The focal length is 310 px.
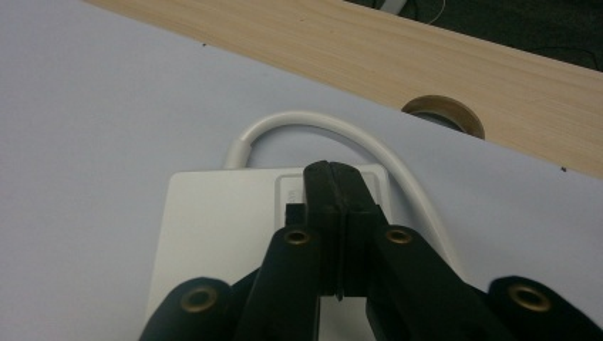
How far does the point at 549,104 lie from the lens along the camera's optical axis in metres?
0.178

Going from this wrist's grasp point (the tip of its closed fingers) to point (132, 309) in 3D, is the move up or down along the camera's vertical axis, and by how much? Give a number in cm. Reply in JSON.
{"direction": "down", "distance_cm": 4.8}

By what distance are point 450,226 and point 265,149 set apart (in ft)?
0.291

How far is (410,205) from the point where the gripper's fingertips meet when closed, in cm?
4.2

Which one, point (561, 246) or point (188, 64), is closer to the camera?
point (561, 246)

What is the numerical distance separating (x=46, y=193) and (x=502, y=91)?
251mm

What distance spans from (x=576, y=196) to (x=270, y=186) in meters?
0.130

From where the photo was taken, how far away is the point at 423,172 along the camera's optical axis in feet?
0.459

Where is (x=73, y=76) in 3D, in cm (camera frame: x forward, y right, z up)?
(17.8, -13.2, 5.5)

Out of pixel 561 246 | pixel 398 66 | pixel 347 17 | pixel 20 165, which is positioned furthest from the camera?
pixel 347 17

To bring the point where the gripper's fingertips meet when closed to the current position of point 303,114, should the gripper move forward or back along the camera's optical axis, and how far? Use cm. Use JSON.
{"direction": "forward", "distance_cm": 3.6}

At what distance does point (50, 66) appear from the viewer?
18.3 cm

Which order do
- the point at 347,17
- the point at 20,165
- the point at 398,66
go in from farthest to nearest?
the point at 347,17
the point at 398,66
the point at 20,165

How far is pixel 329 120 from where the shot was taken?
0.146 meters

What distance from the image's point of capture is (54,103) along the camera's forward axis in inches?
6.69

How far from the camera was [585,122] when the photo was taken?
0.171 meters

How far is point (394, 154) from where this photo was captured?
13.4cm

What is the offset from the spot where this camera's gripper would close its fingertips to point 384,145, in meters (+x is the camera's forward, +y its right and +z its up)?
(0.025, 0.028, 0.017)

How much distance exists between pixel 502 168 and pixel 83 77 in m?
0.227

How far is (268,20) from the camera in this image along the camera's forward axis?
0.220 metres

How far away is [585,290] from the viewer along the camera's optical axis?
117 millimetres

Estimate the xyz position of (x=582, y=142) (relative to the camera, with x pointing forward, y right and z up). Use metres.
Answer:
(0.166, 0.152, 0.015)

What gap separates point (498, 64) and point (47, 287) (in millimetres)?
263

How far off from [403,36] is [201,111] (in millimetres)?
142

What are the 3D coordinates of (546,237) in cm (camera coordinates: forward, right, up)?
(12.5, 10.0, -2.8)

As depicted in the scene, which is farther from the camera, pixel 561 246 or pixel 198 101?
pixel 198 101
